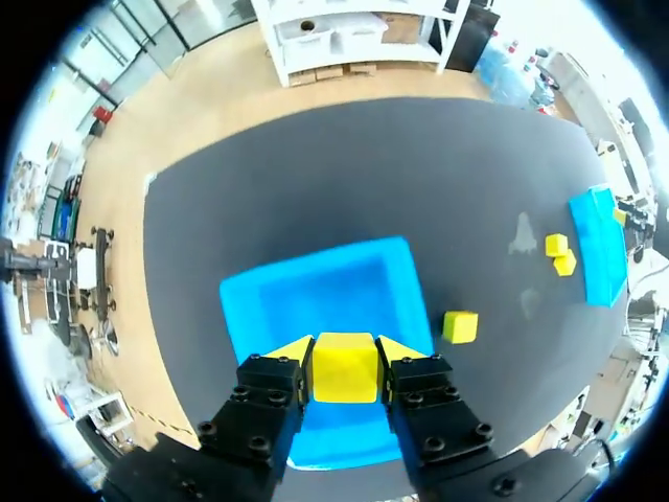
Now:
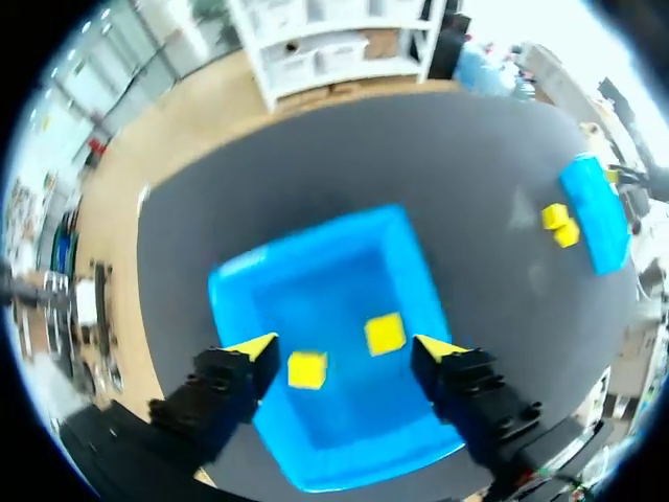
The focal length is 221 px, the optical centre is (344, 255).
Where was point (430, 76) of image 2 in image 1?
[449, 67]
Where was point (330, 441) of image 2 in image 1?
[320, 428]
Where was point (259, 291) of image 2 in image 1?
[264, 291]
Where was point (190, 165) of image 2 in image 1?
[197, 154]
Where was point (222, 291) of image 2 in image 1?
[233, 294]
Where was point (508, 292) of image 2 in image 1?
[496, 312]
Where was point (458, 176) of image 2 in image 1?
[466, 193]
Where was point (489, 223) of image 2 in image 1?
[489, 244]
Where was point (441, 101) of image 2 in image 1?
[461, 109]
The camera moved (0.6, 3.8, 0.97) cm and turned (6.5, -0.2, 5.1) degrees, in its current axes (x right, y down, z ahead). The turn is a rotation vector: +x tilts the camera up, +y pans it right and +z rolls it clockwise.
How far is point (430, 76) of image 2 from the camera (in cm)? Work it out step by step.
In image 1: (449, 67)
Lens distortion: too large to triangulate
Depth ≈ 117.4 cm
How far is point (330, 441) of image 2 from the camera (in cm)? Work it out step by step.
In image 1: (320, 428)
Lens distortion: too large to triangulate
Depth ≈ 18.6 cm
